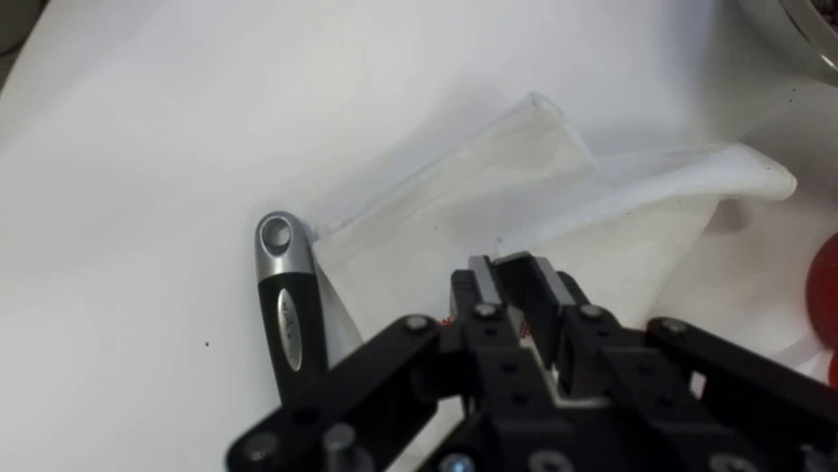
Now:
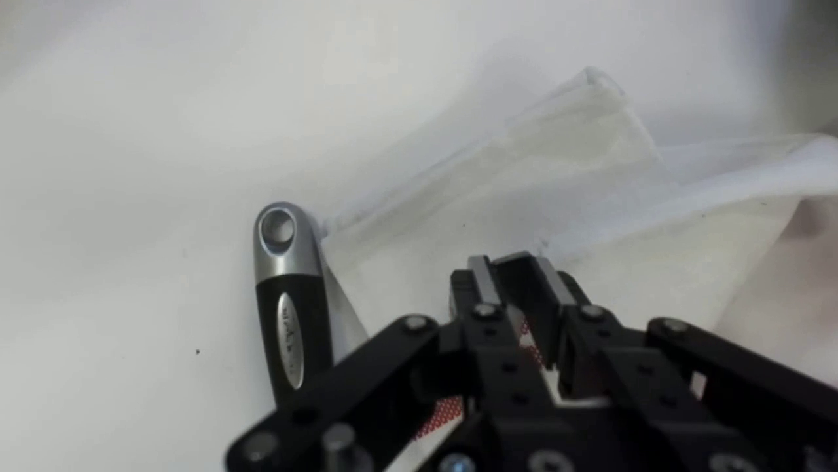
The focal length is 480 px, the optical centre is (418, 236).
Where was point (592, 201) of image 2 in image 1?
[542, 203]
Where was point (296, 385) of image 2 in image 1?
[295, 367]
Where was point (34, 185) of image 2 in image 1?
[62, 202]
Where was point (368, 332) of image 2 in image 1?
[355, 322]
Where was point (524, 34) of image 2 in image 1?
[484, 63]
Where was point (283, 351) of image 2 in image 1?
[283, 339]
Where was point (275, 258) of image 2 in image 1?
[274, 259]
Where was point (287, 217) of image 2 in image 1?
[284, 224]
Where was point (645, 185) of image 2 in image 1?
[585, 188]
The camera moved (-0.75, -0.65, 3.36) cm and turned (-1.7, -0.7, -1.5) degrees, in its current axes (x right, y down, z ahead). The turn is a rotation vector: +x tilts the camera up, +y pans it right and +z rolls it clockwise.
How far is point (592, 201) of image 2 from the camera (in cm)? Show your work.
Match in image 1: (542, 203)
Lens distortion: small
With the camera's turn undone = (542, 203) rotated by (1.7, 0.7, 1.5) degrees = (550, 192)
Parallax in x = 550 - 592 = -42 px
Pixels from centre = 550 - 418 = 132 px
Depth = (focal length * move right - pixels from centre * move ahead) / parallax = (480 * (-0.75) - 132 * 3.36) / (-42) = (-360 - 443.52) / (-42) = -803.52 / (-42) = 19.1 cm
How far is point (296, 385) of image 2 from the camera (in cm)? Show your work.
Match in image 1: (295, 367)
Lens distortion: small
With the camera's turn undone = (295, 367) rotated by (1.7, 0.7, 1.5) degrees = (299, 348)
Parallax in y = 348 - 385 = -37 px
Pixels from centre = 348 - 236 = 112 px
Depth = (focal length * move down - pixels from centre * move ahead) / parallax = (480 * (-0.65) - 112 * 3.36) / (-37) = (-312 - 376.32) / (-37) = -688.32 / (-37) = 18.6 cm
